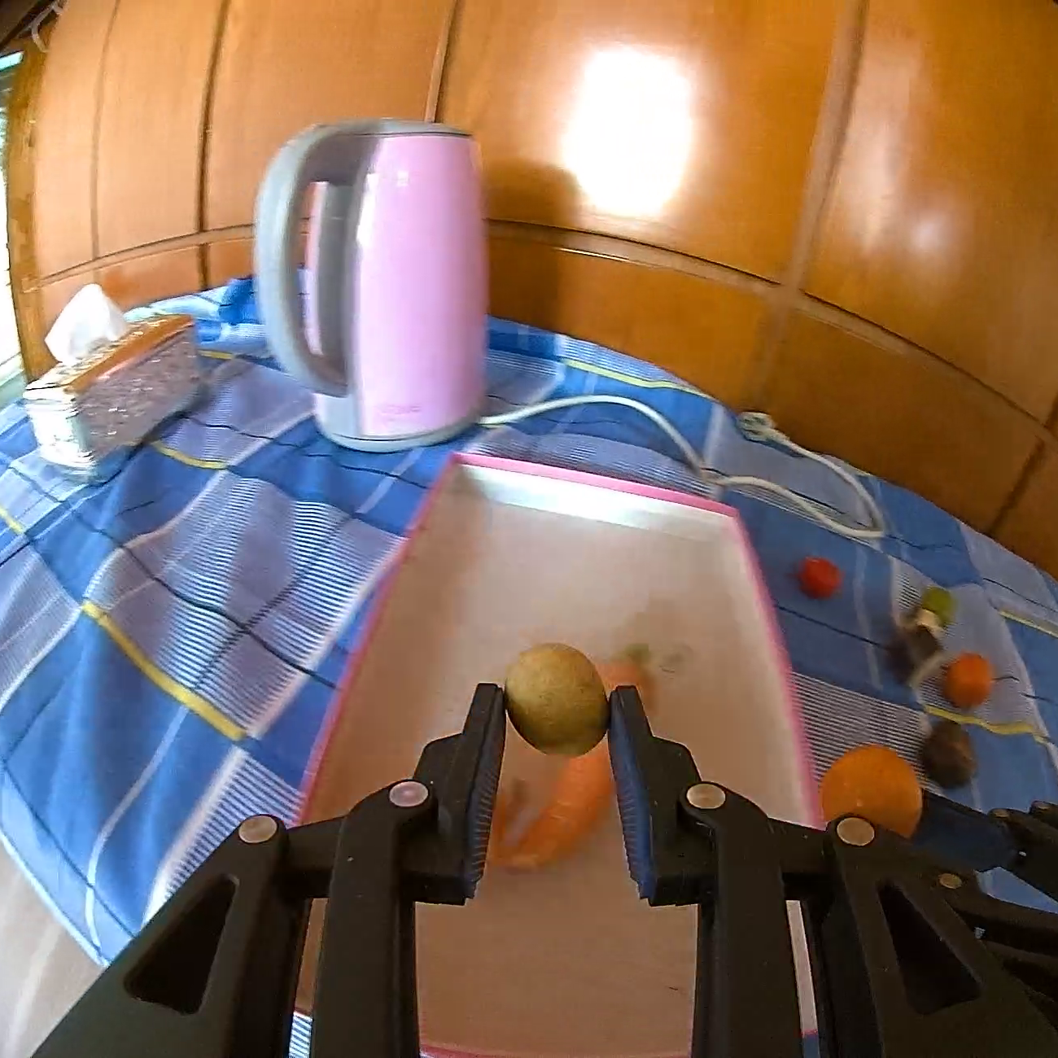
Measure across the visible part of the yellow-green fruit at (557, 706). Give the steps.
True span ≈ 2.8 cm
Opposite edges: (540, 645), (571, 755)
Span in the image = √((571 - 540)² + (755 - 645)²) = 114 px
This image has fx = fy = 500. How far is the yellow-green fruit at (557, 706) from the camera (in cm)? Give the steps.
Distance = focal length · true span / span in the image = 500 · 2.8 / 114 = 12.3 cm
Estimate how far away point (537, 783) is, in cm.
18.7
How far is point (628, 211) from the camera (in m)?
0.39
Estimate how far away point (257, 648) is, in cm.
20.8
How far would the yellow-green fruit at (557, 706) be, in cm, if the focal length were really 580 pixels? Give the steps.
Distance = focal length · true span / span in the image = 580 · 2.8 / 114 = 14.2 cm
